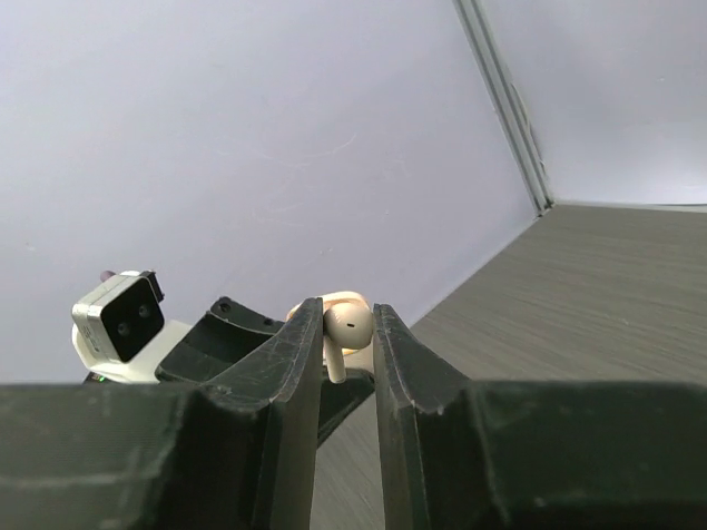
Q1. What's the range from the camera to the surface at (264, 74)? Round it.
A1. ~0.62m

Q2. Is the surface at (109, 311) more distant from the camera than 0.1m? Return a boolean.
A2. true

Q3. Depth comparison between the surface at (566, 101) and the surface at (31, 66): which is farther?
A3. the surface at (566, 101)

Q4. Judge whether the surface at (207, 29) lies more than 1m away from the camera. Return a boolean.
A4. false

Q5. Find the distance between the surface at (492, 150) and the camera. Round it.
A5. ~0.81m

